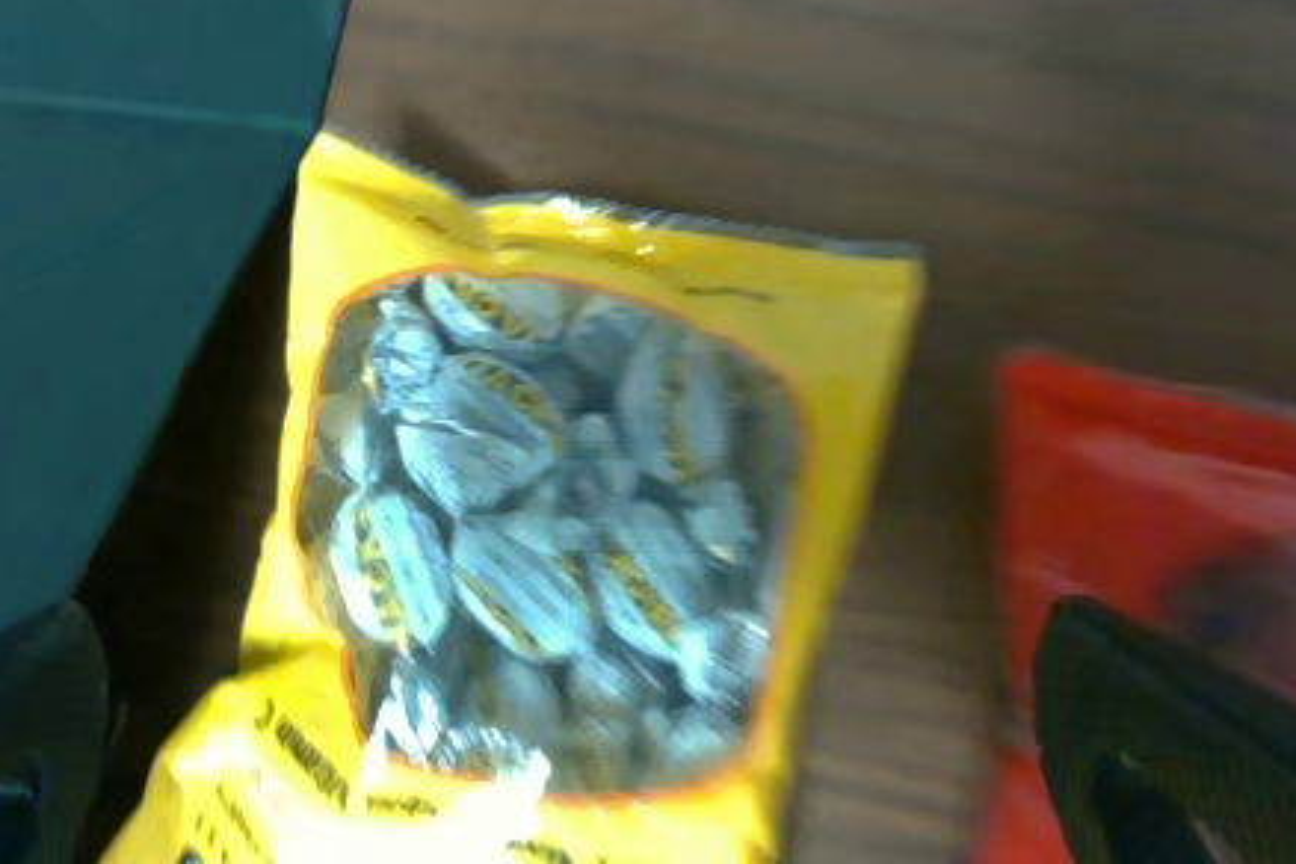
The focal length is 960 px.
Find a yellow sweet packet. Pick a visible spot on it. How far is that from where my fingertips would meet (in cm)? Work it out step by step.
Where the fingertips would meet: at (551, 679), depth ≈ 9.5 cm
Yellow sweet packet: at (593, 374), depth ≈ 15.5 cm
Forward = object depth - fingertip depth = 15.5 - 9.5 = 6.0 cm
Right of the fingertips ≈ 0.7 cm
Down from the fingertips ≈ -2.7 cm
Distance = √(forward² + right² + down²) = √(6.0² + 0.7² + (-2.7)²) = 6.6 cm
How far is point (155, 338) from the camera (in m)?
0.166
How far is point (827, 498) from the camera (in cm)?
15.2
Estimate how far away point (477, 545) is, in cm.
15.1
